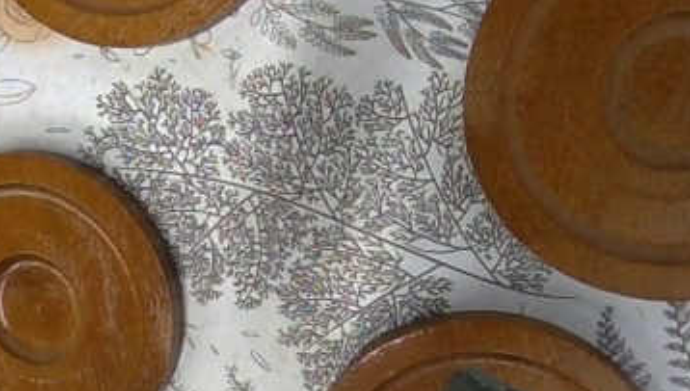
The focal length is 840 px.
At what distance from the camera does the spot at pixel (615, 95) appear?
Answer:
24.1 centimeters
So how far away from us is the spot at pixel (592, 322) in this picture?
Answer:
25.7 centimeters
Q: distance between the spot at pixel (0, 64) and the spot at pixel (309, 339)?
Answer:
14.0 centimeters
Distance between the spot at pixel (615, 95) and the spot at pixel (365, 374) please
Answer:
10.6 centimeters
